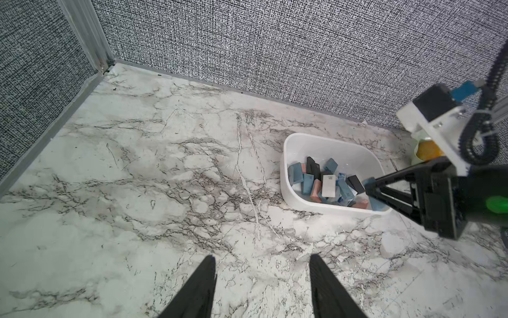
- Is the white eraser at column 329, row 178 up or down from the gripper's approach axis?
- down
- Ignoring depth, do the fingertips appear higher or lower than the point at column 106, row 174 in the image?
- lower
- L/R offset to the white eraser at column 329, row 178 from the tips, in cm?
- right by 14 cm
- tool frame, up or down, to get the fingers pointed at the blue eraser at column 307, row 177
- down
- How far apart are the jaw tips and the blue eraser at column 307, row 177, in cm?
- 32 cm
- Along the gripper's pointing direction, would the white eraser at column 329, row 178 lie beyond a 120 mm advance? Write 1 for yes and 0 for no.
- 1
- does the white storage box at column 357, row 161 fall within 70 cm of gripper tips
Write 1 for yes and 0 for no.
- 1
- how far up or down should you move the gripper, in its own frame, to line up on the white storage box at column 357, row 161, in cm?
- down by 11 cm
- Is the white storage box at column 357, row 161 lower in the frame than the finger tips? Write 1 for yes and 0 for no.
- 0
